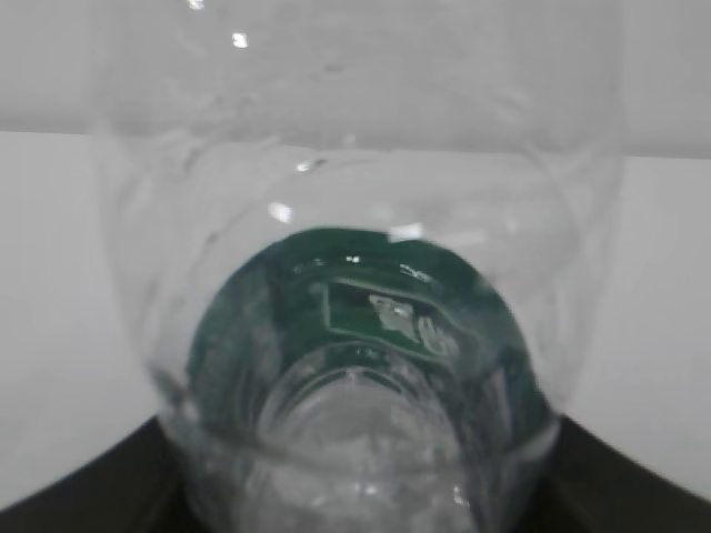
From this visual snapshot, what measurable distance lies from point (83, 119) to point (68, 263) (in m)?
0.172

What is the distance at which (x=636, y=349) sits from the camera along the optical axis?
188mm

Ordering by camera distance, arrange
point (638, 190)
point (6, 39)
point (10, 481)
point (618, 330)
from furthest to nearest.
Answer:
point (6, 39) → point (638, 190) → point (618, 330) → point (10, 481)

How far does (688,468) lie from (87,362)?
18.9cm

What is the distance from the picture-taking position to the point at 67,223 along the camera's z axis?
10.46 inches

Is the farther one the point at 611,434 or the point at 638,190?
the point at 638,190

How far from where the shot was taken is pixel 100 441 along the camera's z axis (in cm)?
16.3

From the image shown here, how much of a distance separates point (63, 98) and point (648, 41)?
356 mm

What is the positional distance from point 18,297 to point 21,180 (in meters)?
0.113

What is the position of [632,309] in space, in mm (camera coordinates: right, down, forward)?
(103, 24, 206)

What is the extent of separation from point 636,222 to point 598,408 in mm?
120

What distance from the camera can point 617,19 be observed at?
29.4 centimetres

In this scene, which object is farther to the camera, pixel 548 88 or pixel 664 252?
pixel 548 88

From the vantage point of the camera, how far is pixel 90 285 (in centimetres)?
22.5

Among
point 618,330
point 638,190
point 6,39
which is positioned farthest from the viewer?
point 6,39

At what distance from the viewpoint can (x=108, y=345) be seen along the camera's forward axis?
7.70 inches

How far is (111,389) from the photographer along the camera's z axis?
0.179 metres

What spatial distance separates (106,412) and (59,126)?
275 millimetres

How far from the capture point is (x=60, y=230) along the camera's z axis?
261 millimetres

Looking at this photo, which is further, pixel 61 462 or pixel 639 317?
pixel 639 317

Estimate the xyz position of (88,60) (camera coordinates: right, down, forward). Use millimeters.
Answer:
(-168, -116, 342)

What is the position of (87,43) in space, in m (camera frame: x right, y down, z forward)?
(-0.166, -0.124, 0.336)

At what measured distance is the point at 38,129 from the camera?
379mm
